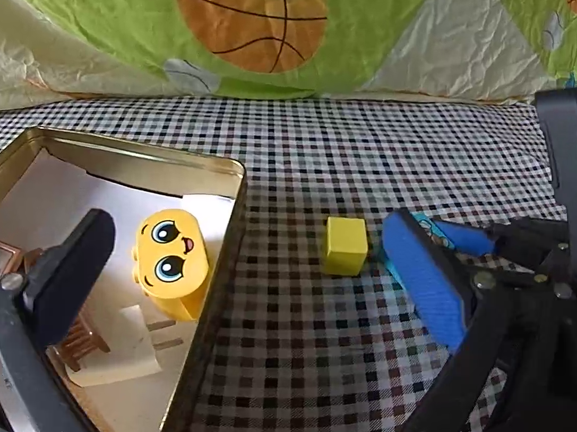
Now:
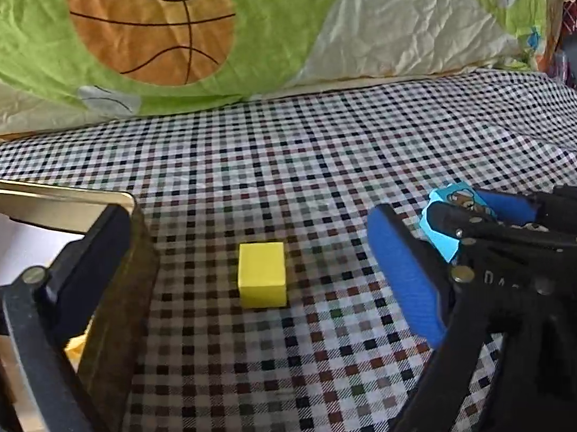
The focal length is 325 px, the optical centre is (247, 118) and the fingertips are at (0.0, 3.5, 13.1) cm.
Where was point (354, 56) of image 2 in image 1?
[418, 73]
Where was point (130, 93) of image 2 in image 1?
[216, 72]
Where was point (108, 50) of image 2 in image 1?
[206, 29]
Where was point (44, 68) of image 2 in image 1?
[136, 35]
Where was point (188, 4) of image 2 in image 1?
[287, 1]
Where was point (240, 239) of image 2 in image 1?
[318, 216]
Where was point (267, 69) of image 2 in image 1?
[344, 71]
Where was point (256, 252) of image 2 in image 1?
[344, 224]
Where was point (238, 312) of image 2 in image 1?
[317, 277]
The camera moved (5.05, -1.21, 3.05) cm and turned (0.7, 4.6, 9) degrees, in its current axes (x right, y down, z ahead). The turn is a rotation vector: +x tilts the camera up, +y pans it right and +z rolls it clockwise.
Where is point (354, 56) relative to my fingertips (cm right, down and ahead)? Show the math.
Same point in image 1: (418, 73)
Lens distortion: too large to triangulate
Depth by eye: about 34.7 cm
Right of the camera: about 12.0 cm
Down from the camera: about -7.0 cm
From the fingertips = (right, down, depth) - fingertips = (12.0, -7.0, 34.7) - (0.0, 3.5, 13.1) = (12.0, -10.5, 21.6) cm
Between the fingers? no
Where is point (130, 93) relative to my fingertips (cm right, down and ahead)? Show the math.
Same point in image 1: (216, 72)
Lens distortion: too large to triangulate
Depth by eye: about 31.8 cm
Right of the camera: about -12.0 cm
Down from the camera: about -2.6 cm
From the fingertips = (right, down, depth) - fingertips = (-12.0, -2.6, 31.8) - (0.0, 3.5, 13.1) = (-12.0, -6.1, 18.7) cm
Between the fingers? no
